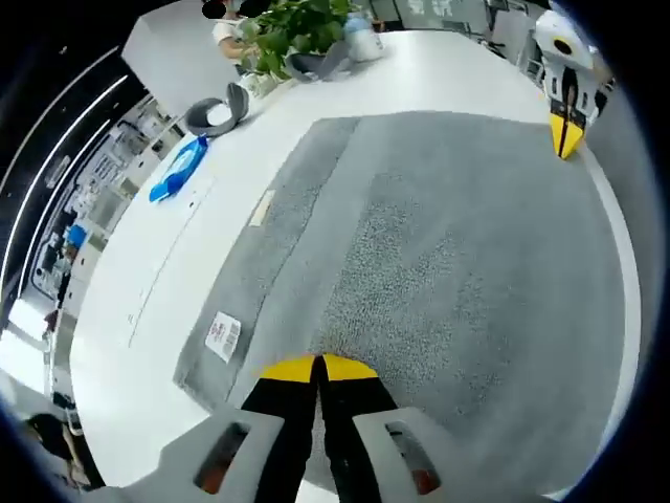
Operator: I want to know how far the white label @ 223,336 is from the camera. (Unit: m) Just the number. Answer 'N/A' if you can't see it.
Robot: 0.154
Operator: Do you think point 429,189 or the grey towel @ 440,262 is closer to the camera? Answer 'N/A' if you can't see it.
Robot: grey towel @ 440,262
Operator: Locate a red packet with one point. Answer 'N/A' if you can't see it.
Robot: N/A
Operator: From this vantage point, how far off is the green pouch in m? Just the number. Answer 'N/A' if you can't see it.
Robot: N/A
Operator: Depth reading at point 387,79 in m? Just the number.
Robot: 0.308
